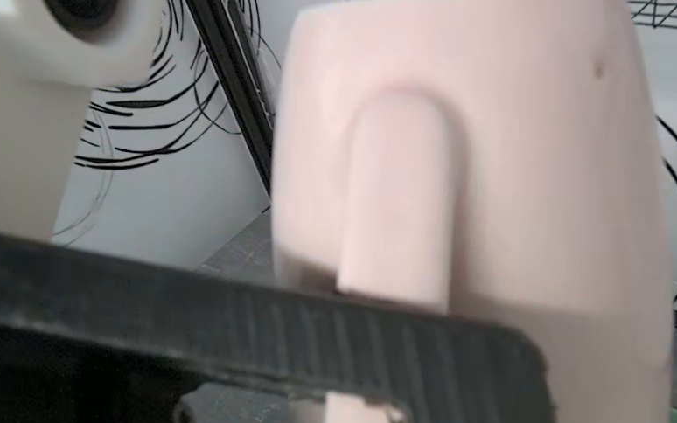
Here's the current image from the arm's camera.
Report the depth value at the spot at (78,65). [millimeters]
115 mm
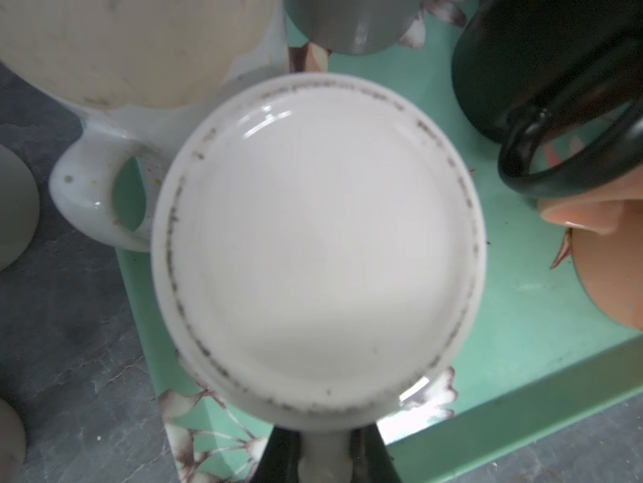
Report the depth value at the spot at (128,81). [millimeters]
67 mm
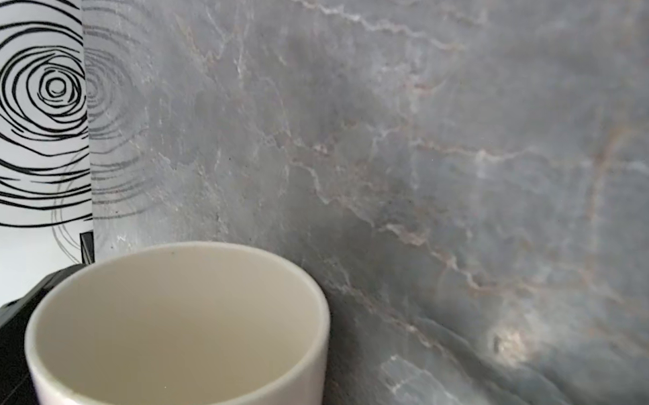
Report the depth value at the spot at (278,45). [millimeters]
150 mm
